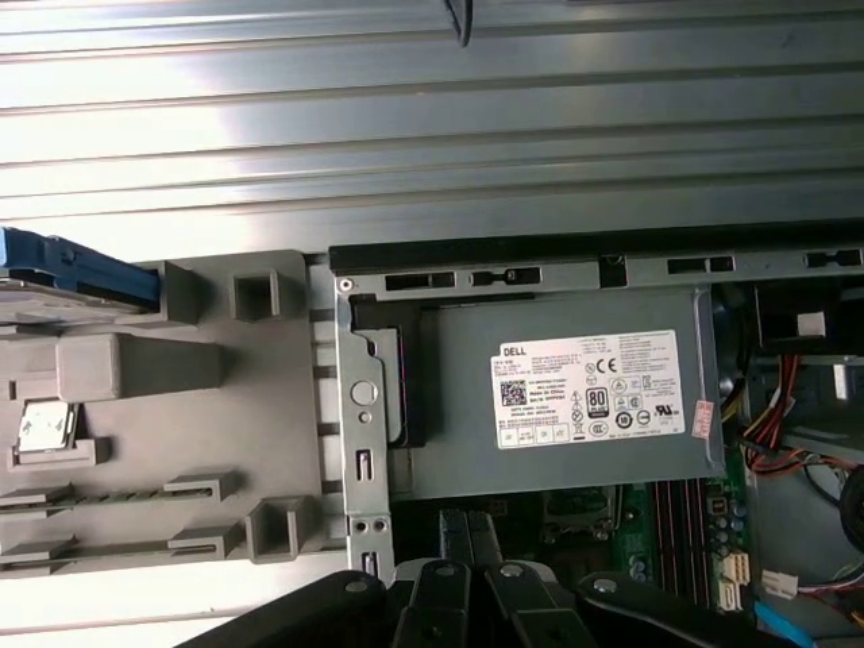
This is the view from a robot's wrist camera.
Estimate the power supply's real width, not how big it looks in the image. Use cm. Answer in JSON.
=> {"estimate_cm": 7.8}
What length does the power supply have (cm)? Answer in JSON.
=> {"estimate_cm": 12.0}
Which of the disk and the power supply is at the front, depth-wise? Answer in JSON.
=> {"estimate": "power supply"}
